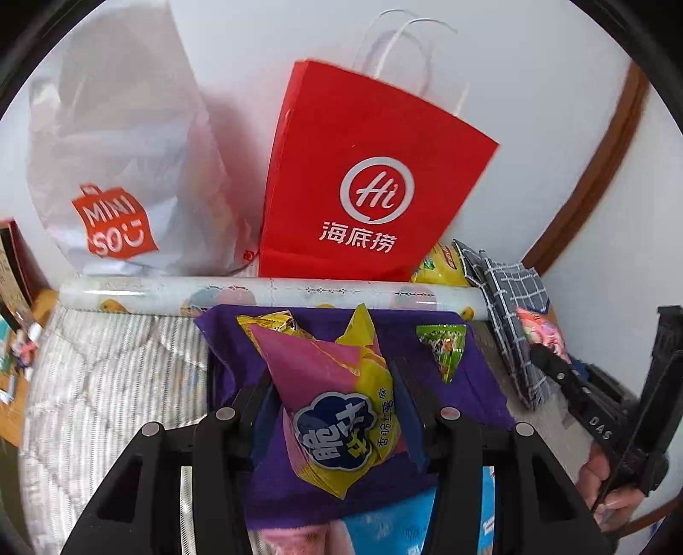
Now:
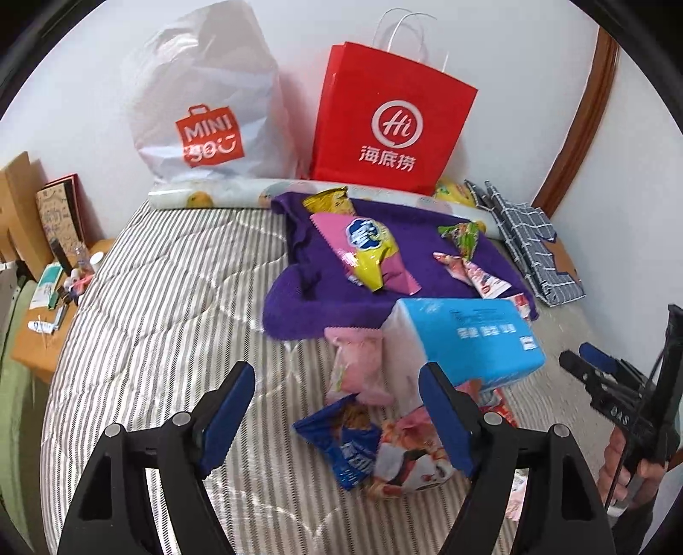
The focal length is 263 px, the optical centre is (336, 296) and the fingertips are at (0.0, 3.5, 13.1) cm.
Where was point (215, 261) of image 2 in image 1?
[135, 414]
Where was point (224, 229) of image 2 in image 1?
[143, 354]
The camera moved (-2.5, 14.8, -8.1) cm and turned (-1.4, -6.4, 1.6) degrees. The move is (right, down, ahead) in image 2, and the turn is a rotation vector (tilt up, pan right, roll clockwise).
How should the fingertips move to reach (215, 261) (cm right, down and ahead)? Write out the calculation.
In image 1: (135, 414)
Lens distortion: too large to triangulate
Depth by eye ≈ 27.3 cm
Right of the camera ≈ -13.6 cm
Down from the camera ≈ -3.9 cm
Offset = (right, down, depth) - fingertips = (-13.6, -3.9, 27.3) - (0.0, 3.5, 13.1) = (-13.6, -7.4, 14.2) cm
Would the fingertips close on that exact spot? no
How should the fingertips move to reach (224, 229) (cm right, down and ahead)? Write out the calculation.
In image 1: (143, 354)
Lens distortion: too large to triangulate
Depth by eye ≈ 31.5 cm
Right of the camera ≈ -14.6 cm
Down from the camera ≈ -8.8 cm
Offset = (right, down, depth) - fingertips = (-14.6, -8.8, 31.5) - (0.0, 3.5, 13.1) = (-14.6, -12.3, 18.4) cm
Would the fingertips close on that exact spot? no
